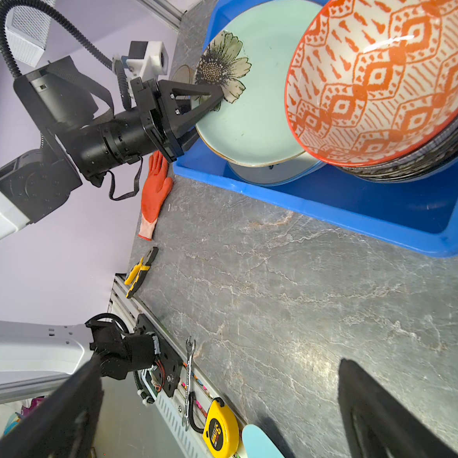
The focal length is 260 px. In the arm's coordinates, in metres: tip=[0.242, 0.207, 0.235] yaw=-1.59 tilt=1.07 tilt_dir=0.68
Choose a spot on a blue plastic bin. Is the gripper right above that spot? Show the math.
Blue plastic bin: at (427, 214)
Where the gripper would land: (409, 329)
Offset right in the picture ~ 0.031 m
Offset up in the picture ~ 0.092 m
Picture right, in the arm's axes = (cos(yaw), sin(yaw)) = (cos(-1.59), sin(-1.59)) = (-0.019, -1.000)
Picture up, in the arm's axes = (-sin(yaw), cos(yaw)) = (1.000, -0.019)
Move = offset right * picture right + offset up * picture up = 0.031 * (-0.019, -1.000) + 0.092 * (1.000, -0.019) = (0.091, -0.033) m
New position = tip + move = (0.242, 0.207) + (0.091, -0.033) = (0.333, 0.174) m
Length of the move = sqrt(0.091**2 + (-0.033)**2) = 0.097 m
Lined up (within 0.02 m)? 0.097 >= 0.02, so no
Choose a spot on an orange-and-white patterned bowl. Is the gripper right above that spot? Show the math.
Orange-and-white patterned bowl: at (391, 63)
Where the gripper would land: (409, 329)
Offset right in the picture ~ 0.045 m (as if seen from straight overhead; perspective puts the point's pixel left of the landing spot)
Offset up in the picture ~ 0.180 m
Picture right, in the arm's axes = (cos(yaw), sin(yaw)) = (cos(-1.59), sin(-1.59)) = (-0.019, -1.000)
Picture up, in the arm's axes = (-sin(yaw), cos(yaw)) = (1.000, -0.019)
Move = offset right * picture right + offset up * picture up = 0.045 * (-0.019, -1.000) + 0.180 * (1.000, -0.019) = (0.179, -0.048) m
New position = tip + move = (0.242, 0.207) + (0.179, -0.048) = (0.421, 0.159) m
Length of the move = sqrt(0.179**2 + (-0.048)**2) = 0.185 m
Lined up (within 0.02 m)? 0.185 >= 0.02, so no
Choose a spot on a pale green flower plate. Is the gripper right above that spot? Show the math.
Pale green flower plate: at (245, 63)
Where the gripper would land: (409, 329)
Offset right in the picture ~ -0.101 m
Offset up in the picture ~ 0.292 m
Picture right, in the arm's axes = (cos(yaw), sin(yaw)) = (cos(-1.59), sin(-1.59)) = (-0.019, -1.000)
Picture up, in the arm's axes = (-sin(yaw), cos(yaw)) = (1.000, -0.019)
Move = offset right * picture right + offset up * picture up = -0.101 * (-0.019, -1.000) + 0.292 * (1.000, -0.019) = (0.294, 0.095) m
New position = tip + move = (0.242, 0.207) + (0.294, 0.095) = (0.536, 0.302) m
Length of the move = sqrt(0.294**2 + 0.095**2) = 0.309 m
Lined up (within 0.02 m)? 0.309 >= 0.02, so no
